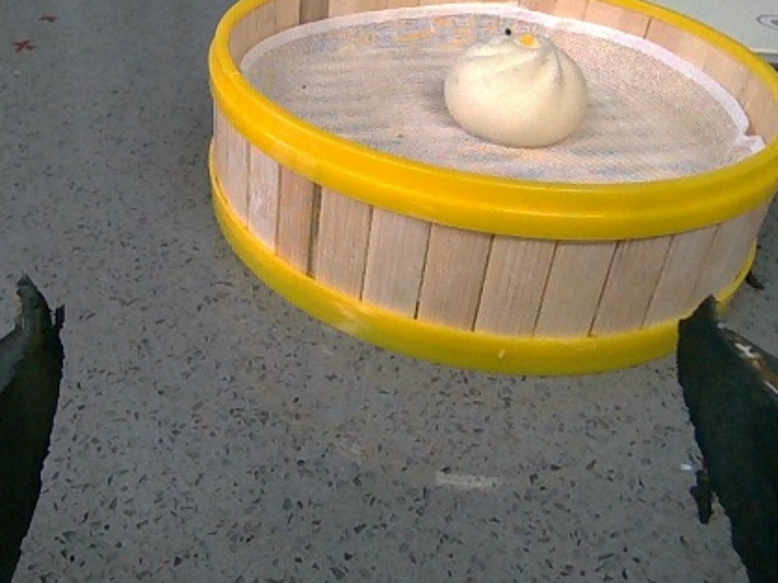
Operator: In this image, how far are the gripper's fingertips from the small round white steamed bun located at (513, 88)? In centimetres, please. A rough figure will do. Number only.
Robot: 21
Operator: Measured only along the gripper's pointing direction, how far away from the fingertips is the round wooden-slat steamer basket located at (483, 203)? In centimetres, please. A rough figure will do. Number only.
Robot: 9
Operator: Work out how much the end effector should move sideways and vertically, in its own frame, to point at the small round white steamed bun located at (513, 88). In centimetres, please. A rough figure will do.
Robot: right 8; down 4
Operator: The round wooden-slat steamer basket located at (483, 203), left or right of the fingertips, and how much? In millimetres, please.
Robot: right 42
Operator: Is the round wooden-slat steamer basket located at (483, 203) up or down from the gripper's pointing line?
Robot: down
